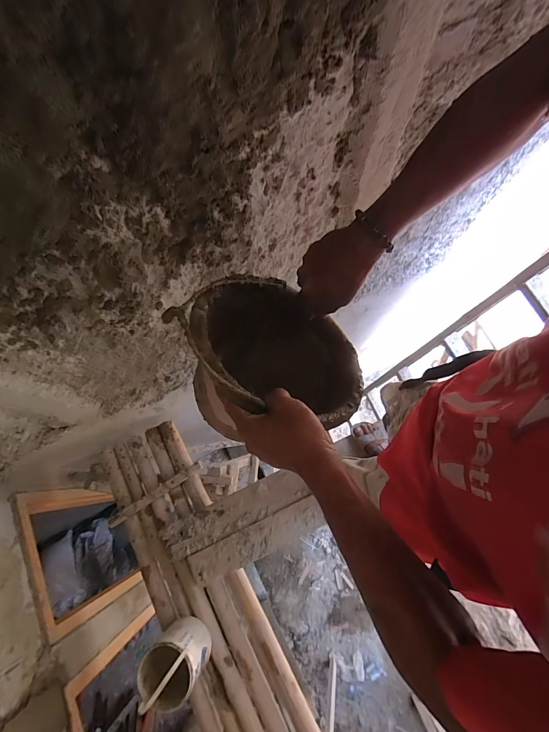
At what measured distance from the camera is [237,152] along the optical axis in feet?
1.834

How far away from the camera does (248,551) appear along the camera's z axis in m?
1.253

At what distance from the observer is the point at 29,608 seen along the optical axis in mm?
1120

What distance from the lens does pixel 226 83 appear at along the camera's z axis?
0.452 metres

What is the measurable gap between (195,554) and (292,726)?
25.60 inches

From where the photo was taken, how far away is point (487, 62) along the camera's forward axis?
64.3 cm

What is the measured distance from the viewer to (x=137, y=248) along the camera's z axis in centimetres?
64.9

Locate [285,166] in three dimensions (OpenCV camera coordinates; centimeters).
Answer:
(2.1, -37.0, 63.2)

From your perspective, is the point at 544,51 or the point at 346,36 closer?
the point at 544,51

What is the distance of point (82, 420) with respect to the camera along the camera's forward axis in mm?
1204

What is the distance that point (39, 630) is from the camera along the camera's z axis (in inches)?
43.65

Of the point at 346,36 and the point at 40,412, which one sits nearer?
the point at 346,36

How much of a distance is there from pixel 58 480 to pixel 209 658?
0.957 metres

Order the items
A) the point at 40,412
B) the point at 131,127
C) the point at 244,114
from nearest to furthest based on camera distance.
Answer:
the point at 131,127 < the point at 244,114 < the point at 40,412

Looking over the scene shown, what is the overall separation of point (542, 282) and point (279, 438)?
1.175 metres

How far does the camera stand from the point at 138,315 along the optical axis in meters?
0.828

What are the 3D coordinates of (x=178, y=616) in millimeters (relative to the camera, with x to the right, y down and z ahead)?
(-363, 950, 1297)

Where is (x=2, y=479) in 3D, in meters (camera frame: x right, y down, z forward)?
(-0.997, 0.415, 1.255)

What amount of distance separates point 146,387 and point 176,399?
197mm

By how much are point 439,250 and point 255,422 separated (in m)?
1.315

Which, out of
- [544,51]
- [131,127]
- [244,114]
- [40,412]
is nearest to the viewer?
[544,51]

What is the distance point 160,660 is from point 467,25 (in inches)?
70.78

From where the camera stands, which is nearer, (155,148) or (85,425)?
(155,148)
